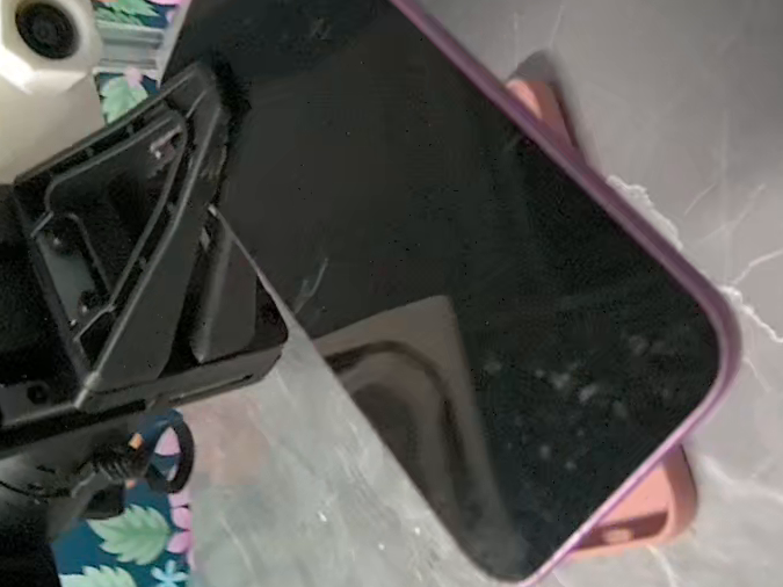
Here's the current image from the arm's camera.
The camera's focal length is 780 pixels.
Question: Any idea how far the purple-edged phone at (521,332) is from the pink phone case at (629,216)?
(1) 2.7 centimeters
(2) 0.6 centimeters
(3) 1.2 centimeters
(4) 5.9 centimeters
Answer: 1

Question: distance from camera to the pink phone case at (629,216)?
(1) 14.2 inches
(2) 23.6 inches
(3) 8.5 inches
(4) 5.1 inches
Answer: 4

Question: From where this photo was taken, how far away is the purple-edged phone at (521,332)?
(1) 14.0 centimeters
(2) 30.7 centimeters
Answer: 1

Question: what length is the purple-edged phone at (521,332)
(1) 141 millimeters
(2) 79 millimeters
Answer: 1

